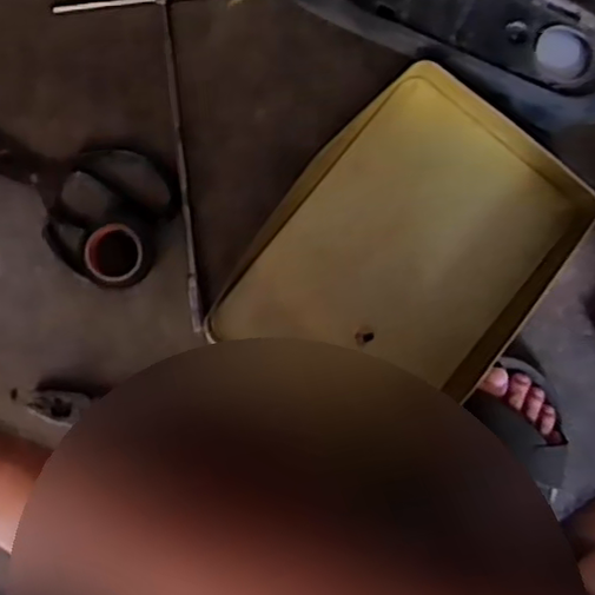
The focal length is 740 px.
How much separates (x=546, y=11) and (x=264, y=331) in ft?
1.284

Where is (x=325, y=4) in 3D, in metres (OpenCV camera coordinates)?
(0.026, -0.271, 0.658)

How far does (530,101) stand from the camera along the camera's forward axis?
0.656m

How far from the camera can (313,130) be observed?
661 mm

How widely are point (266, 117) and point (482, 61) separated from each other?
0.199 meters

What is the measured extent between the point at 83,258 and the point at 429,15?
1.251 ft

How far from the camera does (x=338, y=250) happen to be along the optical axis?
0.663 m

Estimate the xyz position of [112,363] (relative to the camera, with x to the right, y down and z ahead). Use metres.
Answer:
(-0.166, 0.058, 0.676)

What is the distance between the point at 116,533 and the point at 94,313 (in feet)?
1.064

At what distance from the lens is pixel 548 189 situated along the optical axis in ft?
2.108

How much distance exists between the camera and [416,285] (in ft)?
2.166

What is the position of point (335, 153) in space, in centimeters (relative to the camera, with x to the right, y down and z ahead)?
(3.4, -13.0, 65.2)

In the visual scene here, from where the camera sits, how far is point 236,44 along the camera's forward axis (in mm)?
680

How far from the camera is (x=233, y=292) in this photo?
2.214ft

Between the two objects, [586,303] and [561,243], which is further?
[586,303]

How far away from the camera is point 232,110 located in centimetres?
67.5

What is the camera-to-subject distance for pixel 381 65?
64.4 centimetres

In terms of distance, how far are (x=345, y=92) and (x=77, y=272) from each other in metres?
0.291

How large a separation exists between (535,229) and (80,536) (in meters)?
0.446
